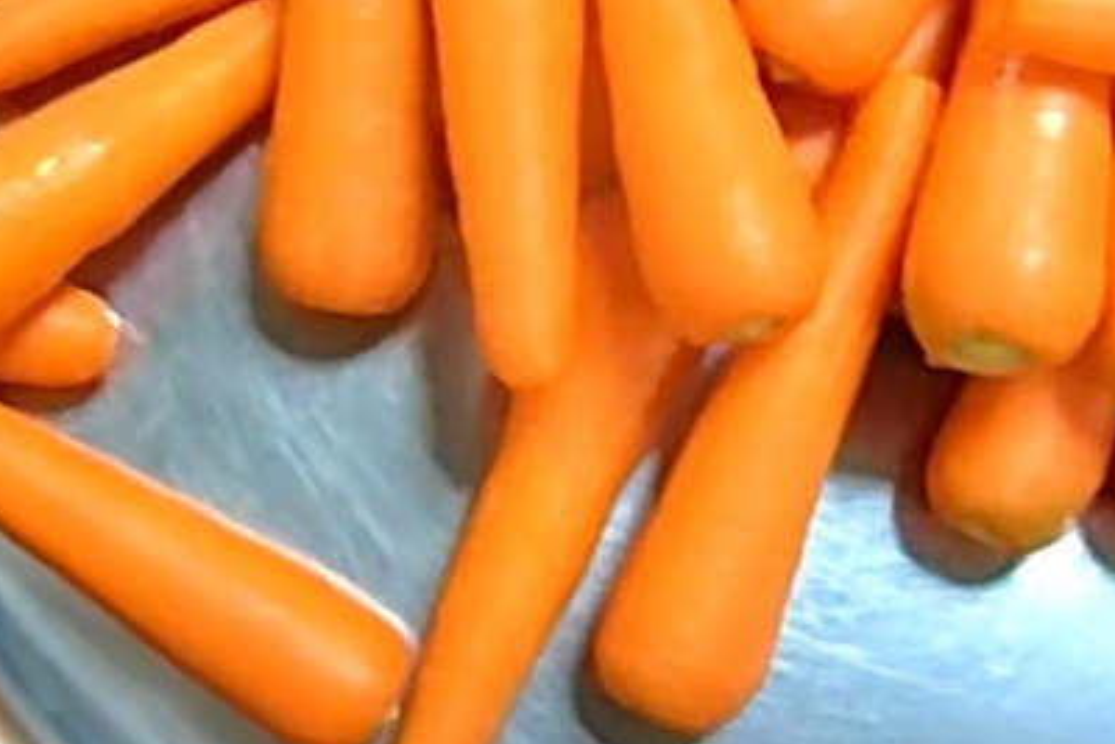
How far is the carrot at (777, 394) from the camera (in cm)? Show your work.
Edges: (939, 86), (636, 713)
Real span ≈ 18.9 cm
Apparent span = √((939 − 636)² + (713 − 86)²) = 696 px
Focal length ≈ 1790 px
Distance = focal length × real span ÷ apparent span = 1790 × 18.9 ÷ 696 = 48.6 cm
